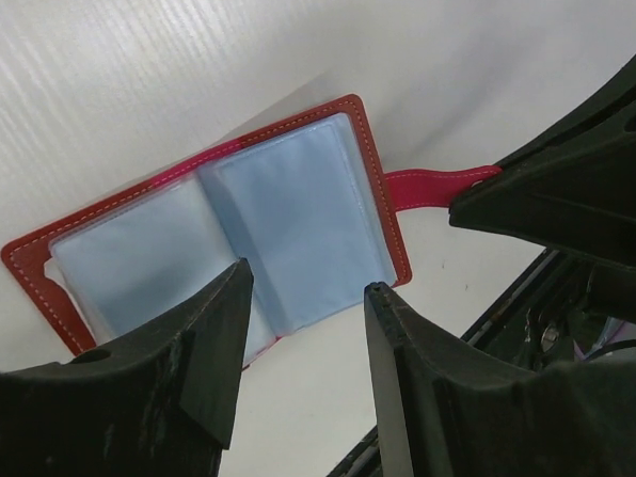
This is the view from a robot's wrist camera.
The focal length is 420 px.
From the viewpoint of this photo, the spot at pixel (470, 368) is 71 mm away.
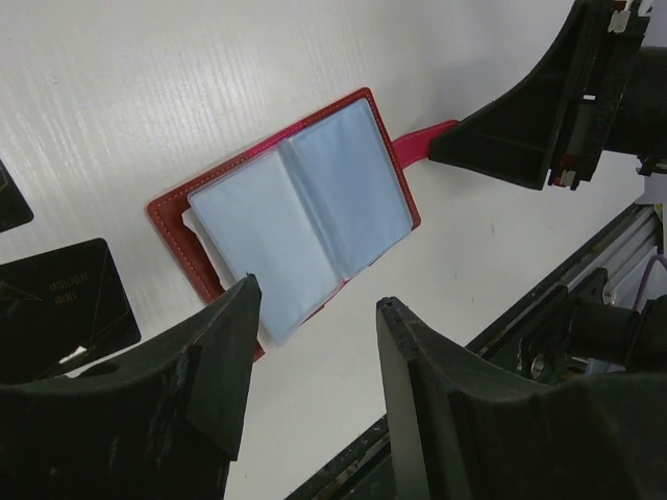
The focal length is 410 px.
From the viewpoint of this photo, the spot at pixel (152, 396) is 65 mm away.
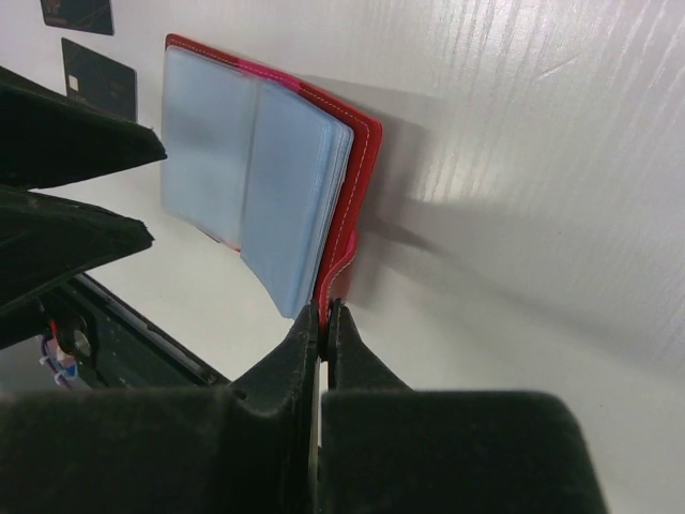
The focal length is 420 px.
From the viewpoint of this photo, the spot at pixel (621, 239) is 140 mm away.
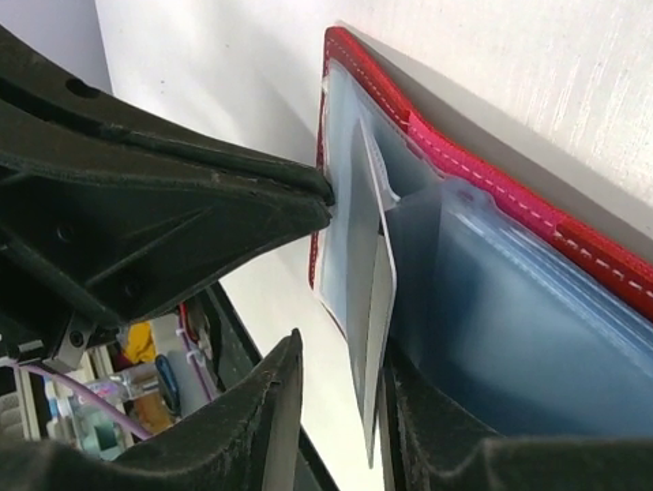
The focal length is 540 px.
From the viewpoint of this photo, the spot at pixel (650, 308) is 82 mm away.
